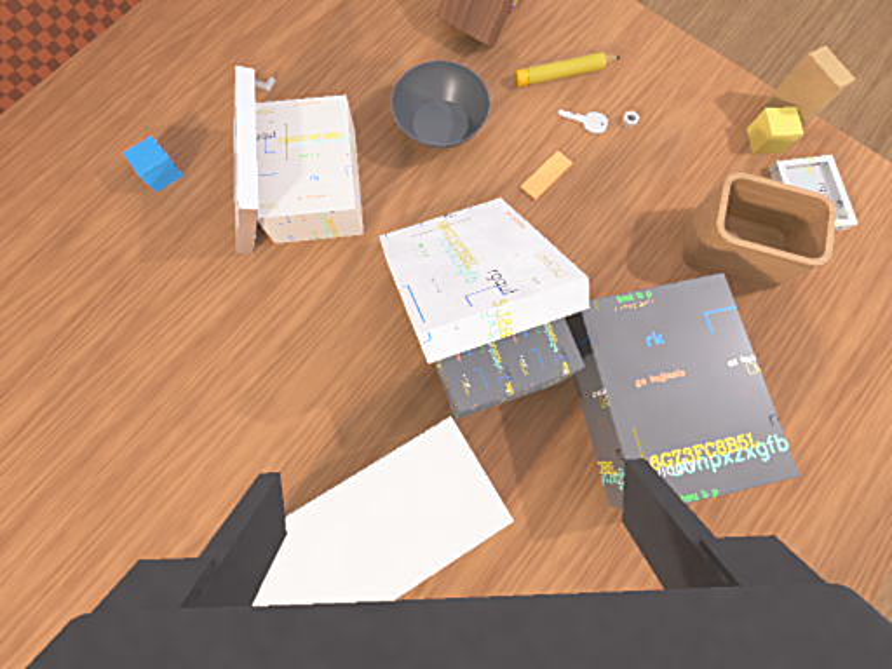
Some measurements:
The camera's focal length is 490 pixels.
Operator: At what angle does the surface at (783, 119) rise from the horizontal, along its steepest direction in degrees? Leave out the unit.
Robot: 0
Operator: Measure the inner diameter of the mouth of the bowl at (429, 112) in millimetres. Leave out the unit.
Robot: 108
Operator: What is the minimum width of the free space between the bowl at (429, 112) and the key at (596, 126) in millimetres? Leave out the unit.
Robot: 97
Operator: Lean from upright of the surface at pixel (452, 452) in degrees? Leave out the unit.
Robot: 90
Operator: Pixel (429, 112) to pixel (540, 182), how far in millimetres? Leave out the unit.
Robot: 157
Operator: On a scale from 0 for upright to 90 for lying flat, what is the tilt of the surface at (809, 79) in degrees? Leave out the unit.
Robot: 0
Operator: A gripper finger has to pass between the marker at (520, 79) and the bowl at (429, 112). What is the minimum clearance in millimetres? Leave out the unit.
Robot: 59
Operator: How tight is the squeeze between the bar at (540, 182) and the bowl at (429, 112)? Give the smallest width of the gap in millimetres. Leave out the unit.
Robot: 76
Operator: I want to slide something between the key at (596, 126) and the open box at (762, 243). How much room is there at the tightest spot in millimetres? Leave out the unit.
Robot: 140
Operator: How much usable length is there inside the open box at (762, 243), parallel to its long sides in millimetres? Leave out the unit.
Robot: 100
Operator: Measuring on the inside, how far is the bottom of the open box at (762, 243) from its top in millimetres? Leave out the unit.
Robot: 65
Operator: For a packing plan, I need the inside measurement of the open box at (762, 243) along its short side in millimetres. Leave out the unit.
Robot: 68
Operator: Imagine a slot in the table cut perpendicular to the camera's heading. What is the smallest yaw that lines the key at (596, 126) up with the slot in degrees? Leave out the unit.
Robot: 20
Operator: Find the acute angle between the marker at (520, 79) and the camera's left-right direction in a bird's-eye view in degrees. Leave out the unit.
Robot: 15
